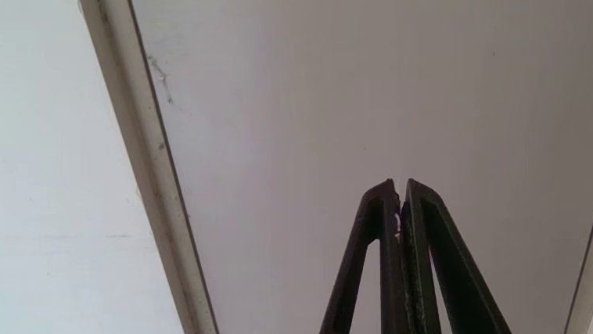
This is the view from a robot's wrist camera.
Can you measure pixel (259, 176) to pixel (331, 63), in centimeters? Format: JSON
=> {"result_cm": 16.2}
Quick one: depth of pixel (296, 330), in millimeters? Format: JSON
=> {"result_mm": 740}
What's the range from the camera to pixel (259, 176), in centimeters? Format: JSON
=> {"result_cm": 62.1}
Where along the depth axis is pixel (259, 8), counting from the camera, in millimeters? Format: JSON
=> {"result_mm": 531}
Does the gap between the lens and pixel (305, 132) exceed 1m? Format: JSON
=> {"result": false}
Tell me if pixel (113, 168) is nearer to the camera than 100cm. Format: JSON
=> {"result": true}
